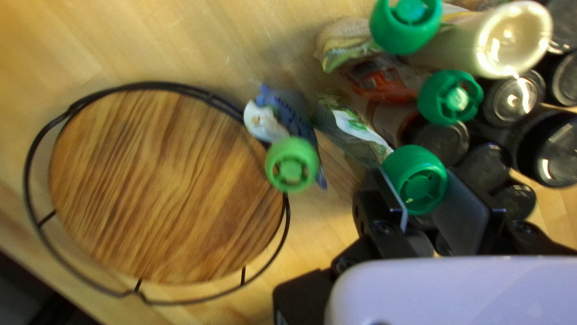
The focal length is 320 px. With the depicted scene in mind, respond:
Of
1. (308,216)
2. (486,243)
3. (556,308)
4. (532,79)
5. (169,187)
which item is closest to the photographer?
(556,308)

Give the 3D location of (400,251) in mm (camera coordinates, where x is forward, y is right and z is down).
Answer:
(103, 37, 27)

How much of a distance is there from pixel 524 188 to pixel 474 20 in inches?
5.91

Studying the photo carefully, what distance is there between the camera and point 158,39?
0.28 m

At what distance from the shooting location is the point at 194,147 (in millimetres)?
299

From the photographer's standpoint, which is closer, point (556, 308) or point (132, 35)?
point (556, 308)

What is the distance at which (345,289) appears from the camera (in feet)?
0.25

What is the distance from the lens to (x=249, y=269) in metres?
0.40

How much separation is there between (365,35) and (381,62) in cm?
3.7

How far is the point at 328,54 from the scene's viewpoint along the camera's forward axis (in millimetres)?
200

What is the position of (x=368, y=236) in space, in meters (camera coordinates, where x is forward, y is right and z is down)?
(0.114, 0.030, 0.025)

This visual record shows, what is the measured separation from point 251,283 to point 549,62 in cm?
36.7

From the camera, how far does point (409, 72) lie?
0.24 m

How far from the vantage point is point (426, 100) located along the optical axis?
179mm

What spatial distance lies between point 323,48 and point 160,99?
150mm

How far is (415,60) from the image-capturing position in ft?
0.75

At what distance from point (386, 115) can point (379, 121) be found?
16 mm

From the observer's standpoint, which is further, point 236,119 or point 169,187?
point 169,187

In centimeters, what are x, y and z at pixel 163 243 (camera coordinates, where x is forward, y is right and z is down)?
(34.0, -13.3, 8.1)

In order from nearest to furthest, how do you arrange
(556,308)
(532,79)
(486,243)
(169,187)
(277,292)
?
(556,308), (277,292), (486,243), (532,79), (169,187)

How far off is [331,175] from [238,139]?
0.370 ft

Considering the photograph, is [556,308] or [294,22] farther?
[294,22]

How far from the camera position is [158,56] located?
287mm
